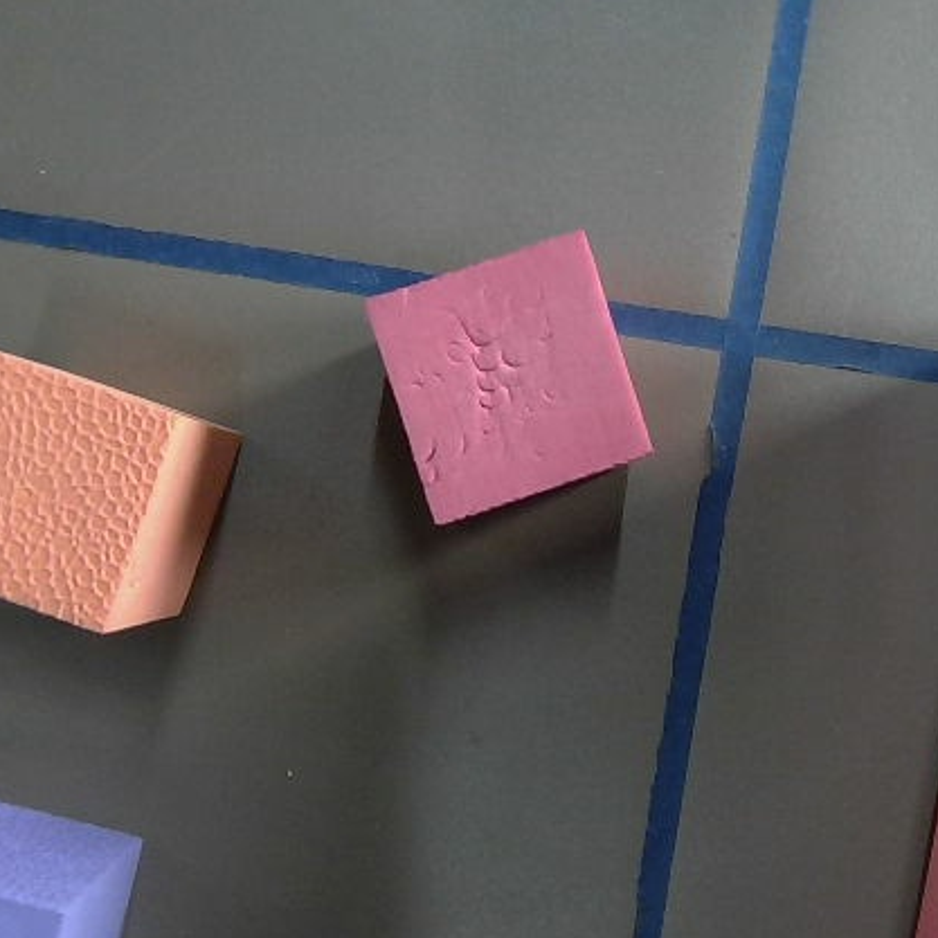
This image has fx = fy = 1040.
1. Jaw opening for the block at <502, 354>? Answer in millimetres. A rough figure will do. Tell me briefly.
59 millimeters or so.
2. What is the depth value of the block at <502, 354>? Answer in millimetres. A rough figure will do. Tell me briefly.
About 268 millimeters from the camera.
